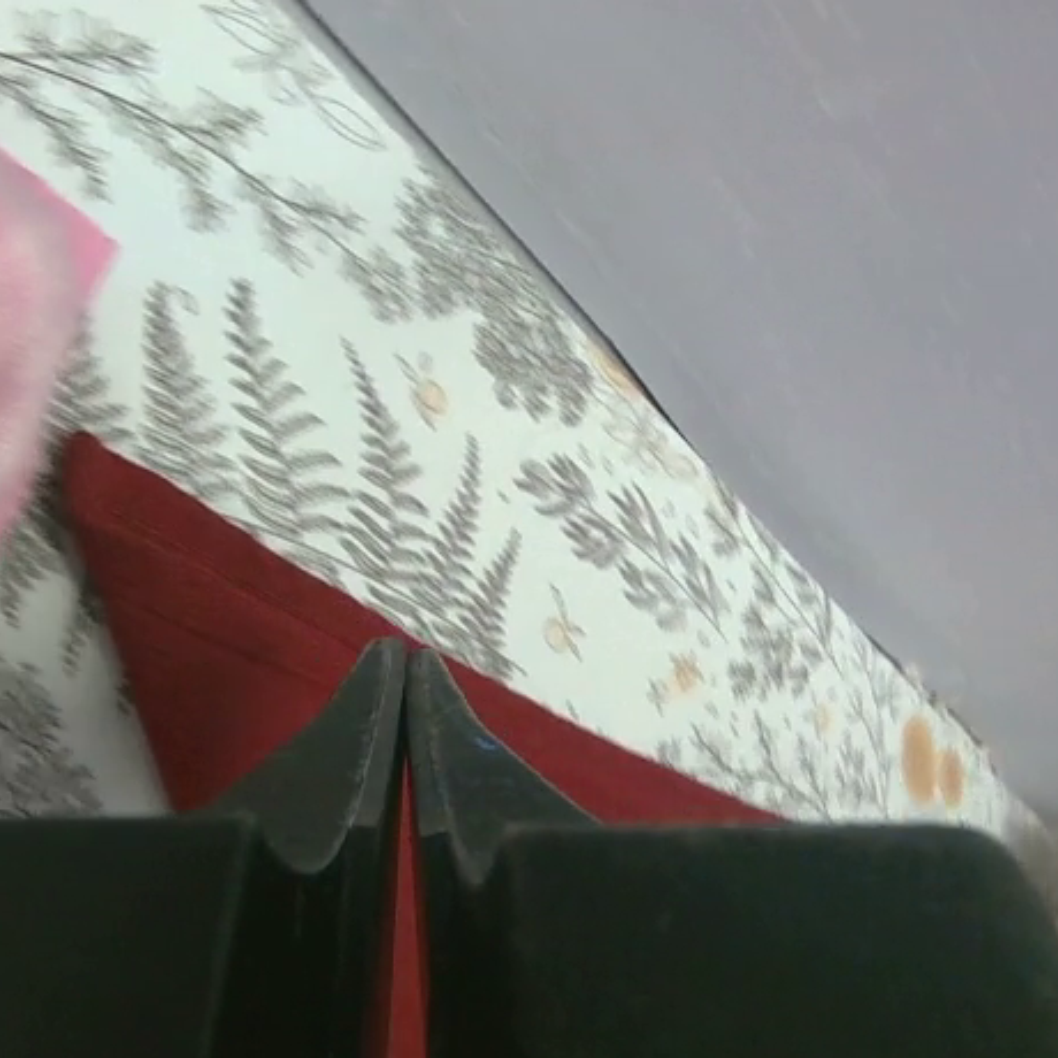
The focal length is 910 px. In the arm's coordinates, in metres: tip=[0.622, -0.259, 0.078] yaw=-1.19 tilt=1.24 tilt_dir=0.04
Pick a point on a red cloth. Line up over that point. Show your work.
Red cloth: pixel (238, 645)
Going straight down, the gripper lands at: (259, 683)
Error right in the picture ≈ -0.006 m
Error up in the picture ≈ 0.007 m
Picture right, in the arm's axes = (cos(yaw), sin(yaw)) = (cos(-1.19), sin(-1.19)) = (0.372, -0.928)
Picture up, in the arm's axes = (-sin(yaw), cos(yaw)) = (0.928, 0.372)
Move = error right × picture right + error up × picture up = -0.006 × (0.372, -0.928) + 0.007 × (0.928, 0.372) = (0.004, 0.008) m
New position = tip + move = (0.622, -0.259) + (0.004, 0.008) = (0.626, -0.251) m
Length of the move = √(0.004² + 0.008²) = 0.009 m
Lined up before moving (within 0.02 m)? 0.009 < 0.02, so yes
